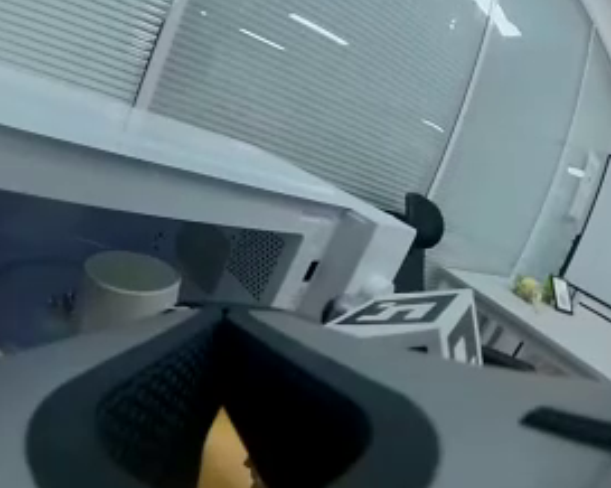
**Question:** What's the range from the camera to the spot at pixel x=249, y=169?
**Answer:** Somewhere near 10.5 inches.

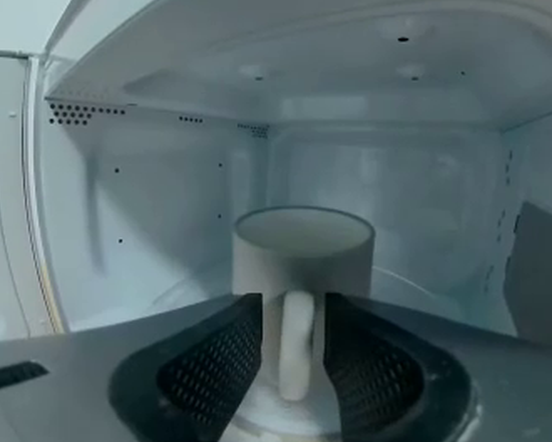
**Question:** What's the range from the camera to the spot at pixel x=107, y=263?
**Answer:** Somewhere near 7.9 inches.

